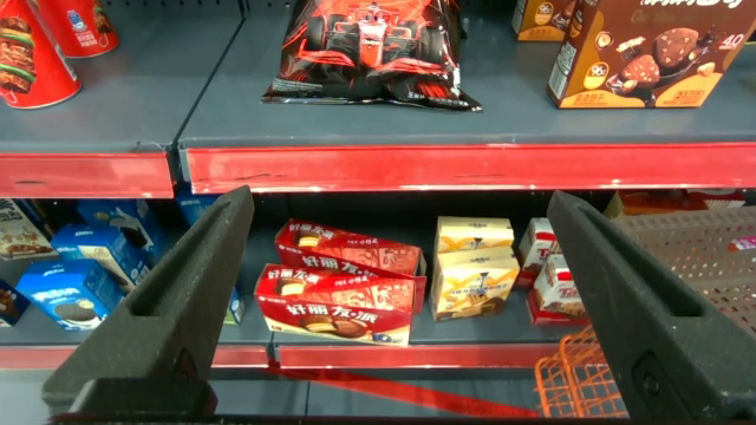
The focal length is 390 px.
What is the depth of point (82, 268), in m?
0.598
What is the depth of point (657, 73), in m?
0.368
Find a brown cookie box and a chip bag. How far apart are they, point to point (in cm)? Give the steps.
Brown cookie box: at (650, 51), depth ≈ 35.2 cm
Chip bag: at (369, 51), depth ≈ 34.2 cm
Offset in the image plane ≈ 25.9 cm
Depth offset = 35.2 - 34.2 = 1.0 cm
Distance = √(offset in the image plane² + depth offset²) = √(25.9² + 1.0²) = 25.9 cm
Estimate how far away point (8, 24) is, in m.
0.328
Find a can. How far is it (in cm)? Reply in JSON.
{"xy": [40, 83], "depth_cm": 36.4}
